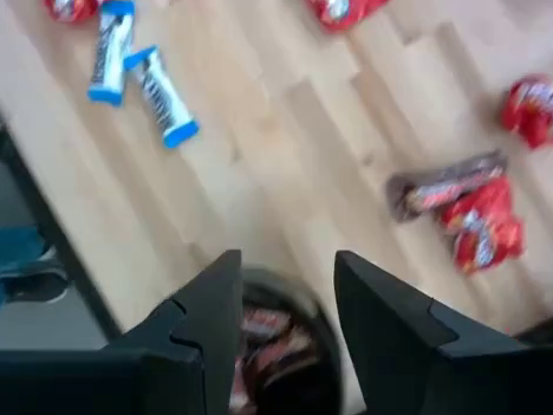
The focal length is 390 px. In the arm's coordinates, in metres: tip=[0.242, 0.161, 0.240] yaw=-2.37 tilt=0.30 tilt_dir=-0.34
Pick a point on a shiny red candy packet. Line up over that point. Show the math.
Shiny red candy packet: pixel (540, 112)
Spot straight below the gripper: (310, 201)
Error right in the image ≈ 0.189 m
Error up in the image ≈ 0.075 m
Image right, in the arm's axes = (cos(yaw), sin(yaw)) = (cos(-2.37), sin(-2.37)) = (-0.717, -0.697)
Image up, in the arm's axes = (-sin(yaw), cos(yaw)) = (0.697, -0.717)
Move = error right × image right + error up × image up = 0.189 × (-0.717, -0.697) + 0.075 × (0.697, -0.717) = (-0.083, -0.186) m
Goal = tip + move = (0.242, 0.161) + (-0.083, -0.186) = (0.159, -0.025) m
Length of the move = √((-0.083)² + (-0.186)²) = 0.204 m
Lined up already (within 0.02 m)? 0.204 ≥ 0.02, so no
